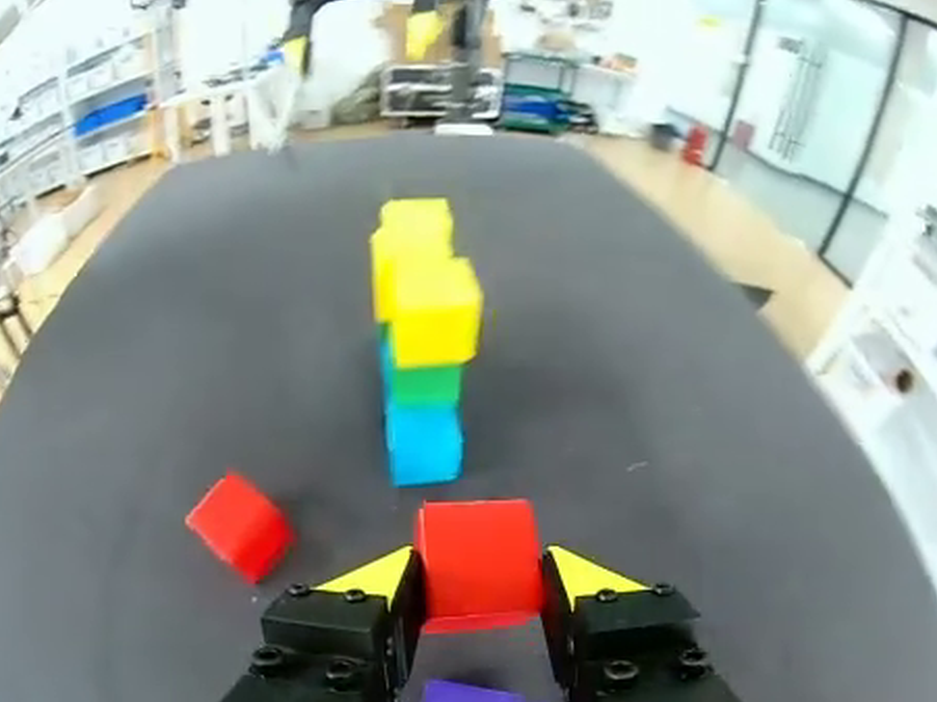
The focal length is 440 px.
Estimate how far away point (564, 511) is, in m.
0.20
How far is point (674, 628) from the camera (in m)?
0.07
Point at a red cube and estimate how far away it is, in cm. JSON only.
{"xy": [242, 524], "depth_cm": 14.3}
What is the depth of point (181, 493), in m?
0.17
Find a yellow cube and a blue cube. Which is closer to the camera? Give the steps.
Yellow cube: at (439, 300), depth ≈ 15.3 cm
Blue cube: at (422, 435), depth ≈ 18.7 cm
Comparison: 15.3 < 18.7
Closer to the camera: yellow cube
